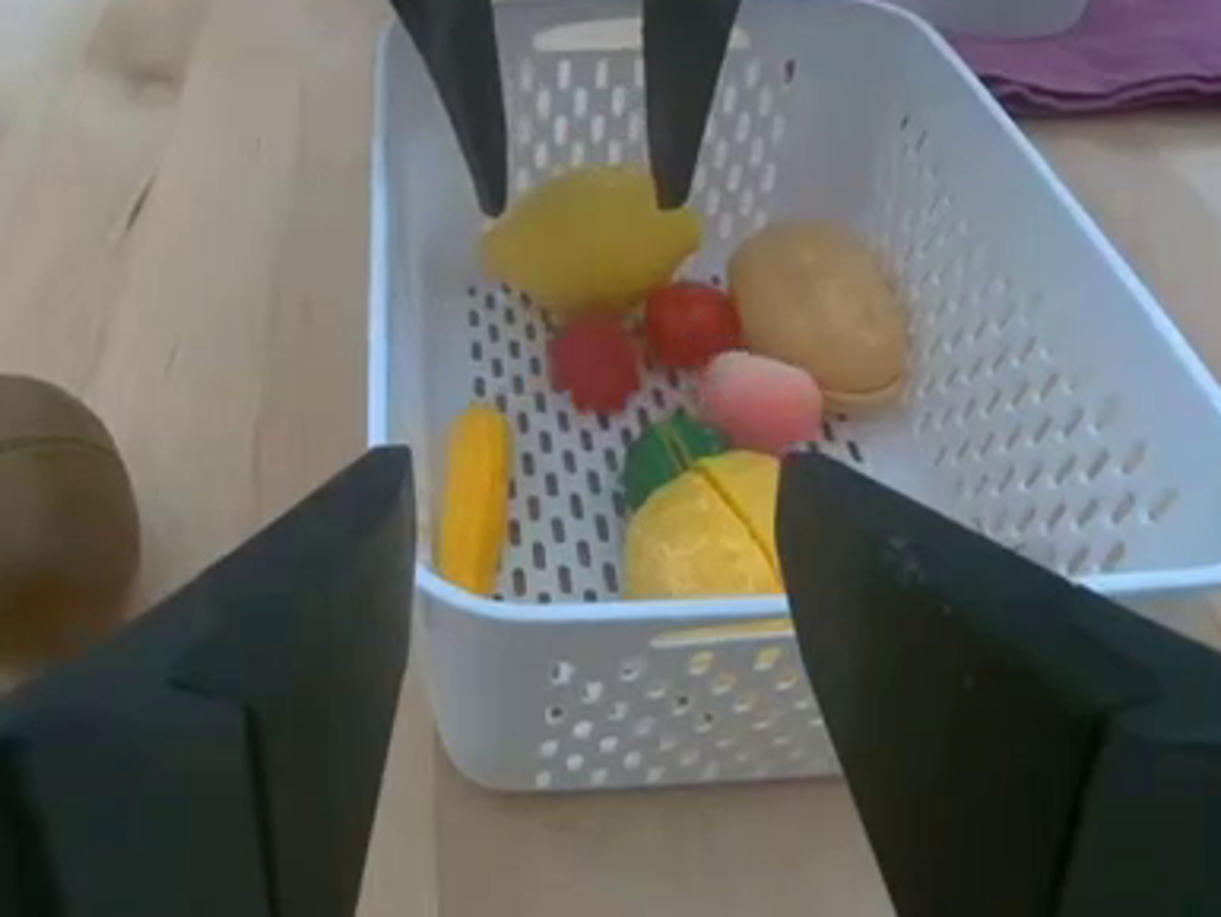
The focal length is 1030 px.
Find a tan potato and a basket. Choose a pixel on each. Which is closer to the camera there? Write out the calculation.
Tan potato: at (807, 277), depth ≈ 28.4 cm
Basket: at (1070, 436), depth ≈ 22.0 cm
Comparison: 22.0 < 28.4
Answer: basket
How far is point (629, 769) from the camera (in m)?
0.203
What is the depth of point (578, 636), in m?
0.157
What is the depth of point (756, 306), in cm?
28.9
